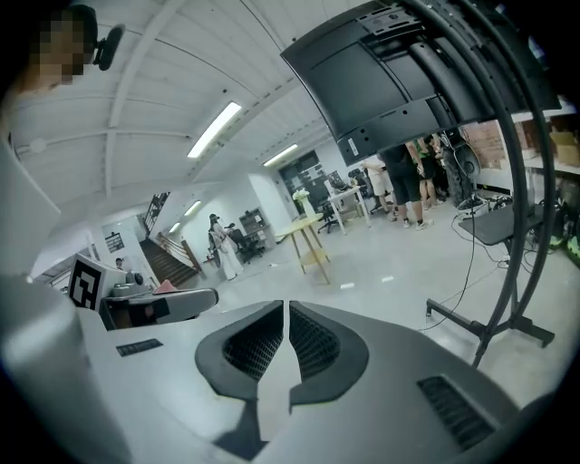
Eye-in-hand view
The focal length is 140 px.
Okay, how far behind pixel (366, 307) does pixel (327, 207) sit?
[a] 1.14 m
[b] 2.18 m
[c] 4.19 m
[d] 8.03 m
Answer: [b] 2.18 m
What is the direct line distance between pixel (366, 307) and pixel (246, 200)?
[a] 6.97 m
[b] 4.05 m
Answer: [b] 4.05 m
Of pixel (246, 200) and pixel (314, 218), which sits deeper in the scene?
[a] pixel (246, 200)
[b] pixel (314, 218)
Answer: [a] pixel (246, 200)
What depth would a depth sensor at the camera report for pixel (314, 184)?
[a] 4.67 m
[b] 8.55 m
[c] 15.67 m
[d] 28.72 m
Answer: [a] 4.67 m
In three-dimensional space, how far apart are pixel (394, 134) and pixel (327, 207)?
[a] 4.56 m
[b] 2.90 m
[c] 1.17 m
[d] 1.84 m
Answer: [b] 2.90 m
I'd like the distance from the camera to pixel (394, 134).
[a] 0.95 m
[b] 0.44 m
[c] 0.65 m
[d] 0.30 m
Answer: [d] 0.30 m
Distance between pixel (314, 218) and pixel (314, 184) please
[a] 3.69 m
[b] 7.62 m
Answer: [a] 3.69 m
